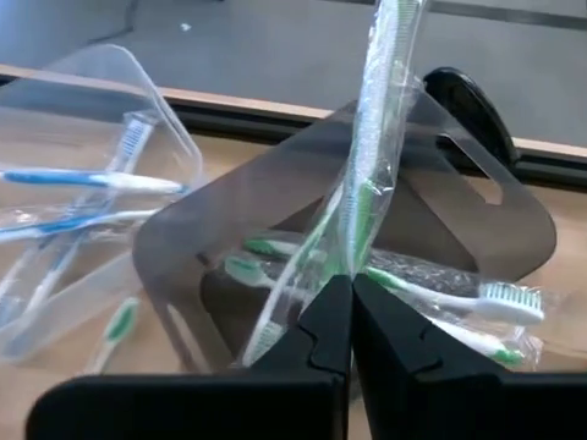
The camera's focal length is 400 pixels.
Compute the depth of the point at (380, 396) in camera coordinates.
It's roughly 7.3 cm from the lens.

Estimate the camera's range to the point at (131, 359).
Maybe 26.3 cm.

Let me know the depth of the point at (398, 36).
Roughly 10.7 cm.

